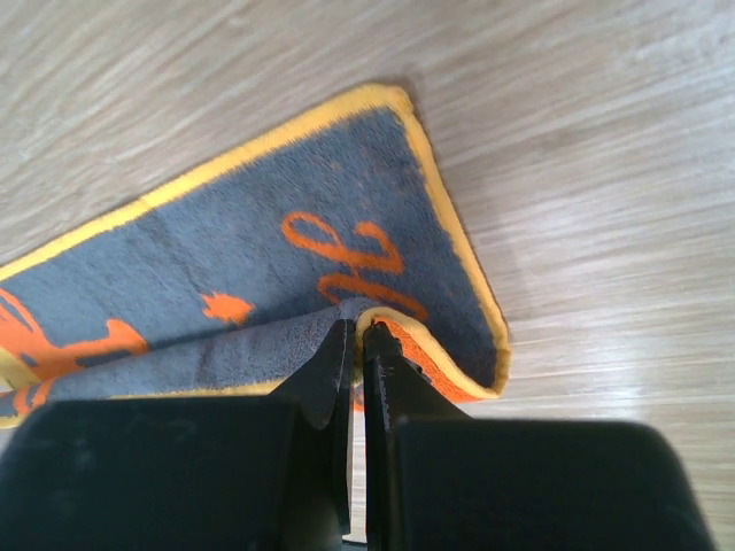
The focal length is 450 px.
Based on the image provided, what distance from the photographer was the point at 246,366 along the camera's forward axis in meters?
0.229

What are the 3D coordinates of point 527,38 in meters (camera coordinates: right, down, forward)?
(0.046, -0.069, 0.130)

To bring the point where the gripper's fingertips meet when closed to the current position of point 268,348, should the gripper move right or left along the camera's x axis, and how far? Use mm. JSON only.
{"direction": "left", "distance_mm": 47}

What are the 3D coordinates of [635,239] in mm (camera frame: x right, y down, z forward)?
(92, -12, 154)

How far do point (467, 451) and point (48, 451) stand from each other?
31 mm

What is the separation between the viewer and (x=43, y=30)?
184 millimetres

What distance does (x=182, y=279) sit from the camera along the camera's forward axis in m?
0.250

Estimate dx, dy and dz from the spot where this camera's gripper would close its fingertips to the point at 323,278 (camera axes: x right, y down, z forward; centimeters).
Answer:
(-1.9, -1.6, 6.3)

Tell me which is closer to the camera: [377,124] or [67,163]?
[377,124]

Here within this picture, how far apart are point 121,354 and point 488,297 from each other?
26.9 cm

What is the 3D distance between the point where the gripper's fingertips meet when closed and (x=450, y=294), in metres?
0.057

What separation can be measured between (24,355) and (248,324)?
0.876 ft

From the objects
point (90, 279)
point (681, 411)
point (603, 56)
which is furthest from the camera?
point (90, 279)

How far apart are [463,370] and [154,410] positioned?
0.185 metres

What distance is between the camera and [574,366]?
0.196 meters

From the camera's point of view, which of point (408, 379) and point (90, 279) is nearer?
point (408, 379)

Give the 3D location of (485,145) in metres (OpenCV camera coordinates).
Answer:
(0.039, -0.044, 0.153)

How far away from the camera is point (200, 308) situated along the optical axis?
0.259 meters

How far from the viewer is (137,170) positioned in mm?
213

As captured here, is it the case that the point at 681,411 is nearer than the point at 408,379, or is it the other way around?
the point at 408,379

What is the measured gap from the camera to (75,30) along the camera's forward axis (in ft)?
0.588

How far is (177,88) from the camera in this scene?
0.590 feet

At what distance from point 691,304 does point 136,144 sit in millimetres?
238

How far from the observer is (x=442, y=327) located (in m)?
0.202

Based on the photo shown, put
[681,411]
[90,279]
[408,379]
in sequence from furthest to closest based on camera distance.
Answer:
[90,279]
[681,411]
[408,379]

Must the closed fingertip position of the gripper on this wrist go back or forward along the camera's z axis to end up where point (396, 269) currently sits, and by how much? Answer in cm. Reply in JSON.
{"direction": "forward", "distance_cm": 4.5}

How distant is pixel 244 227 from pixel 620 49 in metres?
0.161
